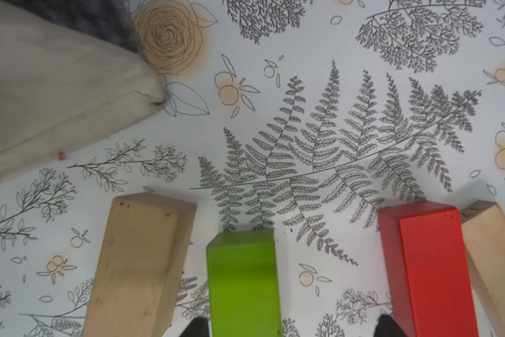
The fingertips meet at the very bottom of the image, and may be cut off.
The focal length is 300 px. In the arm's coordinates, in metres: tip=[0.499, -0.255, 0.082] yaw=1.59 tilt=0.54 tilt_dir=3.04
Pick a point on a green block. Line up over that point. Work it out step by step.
Green block: pixel (240, 253)
Where the gripper would land: (281, 292)
Error right in the image ≈ -0.018 m
Error up in the image ≈ 0.015 m
Image right, in the arm's axes = (cos(yaw), sin(yaw)) = (cos(1.59), sin(1.59)) = (-0.019, 1.000)
Image up, in the arm's axes = (-sin(yaw), cos(yaw)) = (-1.000, -0.019)
Move = error right · image right + error up · image up = -0.018 · (-0.019, 1.000) + 0.015 · (-1.000, -0.019) = (-0.015, -0.018) m
New position = tip + move = (0.499, -0.255) + (-0.015, -0.018) = (0.484, -0.273) m
Distance to move = √((-0.015)² + (-0.018)²) = 0.023 m
Lined up already (within 0.02 m)? 0.023 ≥ 0.02, so no
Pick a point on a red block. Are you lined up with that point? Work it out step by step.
Red block: pixel (419, 227)
Where the gripper would land: (281, 292)
Error right in the image ≈ 0.062 m
Error up in the image ≈ 0.026 m
Image right, in the arm's axes = (cos(yaw), sin(yaw)) = (cos(1.59), sin(1.59)) = (-0.019, 1.000)
Image up, in the arm's axes = (-sin(yaw), cos(yaw)) = (-1.000, -0.019)
Move = error right · image right + error up · image up = 0.062 · (-0.019, 1.000) + 0.026 · (-1.000, -0.019) = (-0.027, 0.062) m
New position = tip + move = (0.499, -0.255) + (-0.027, 0.062) = (0.472, -0.193) m
Distance to move = √((-0.027)² + 0.062²) = 0.068 m
Lined up (within 0.02 m)? 0.068 ≥ 0.02, so no
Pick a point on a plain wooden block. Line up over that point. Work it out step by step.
Plain wooden block: pixel (503, 280)
Where the gripper would land: (281, 292)
Error right in the image ≈ 0.111 m
Error up in the image ≈ -0.001 m
Image right, in the arm's axes = (cos(yaw), sin(yaw)) = (cos(1.59), sin(1.59)) = (-0.019, 1.000)
Image up, in the arm's axes = (-sin(yaw), cos(yaw)) = (-1.000, -0.019)
Move = error right · image right + error up · image up = 0.111 · (-0.019, 1.000) + (-0.001) · (-1.000, -0.019) = (-0.001, 0.111) m
New position = tip + move = (0.499, -0.255) + (-0.001, 0.111) = (0.498, -0.144) m
Distance to move = √((-0.001)² + 0.111²) = 0.111 m
Lined up already (within 0.02 m)? 0.111 ≥ 0.02, so no
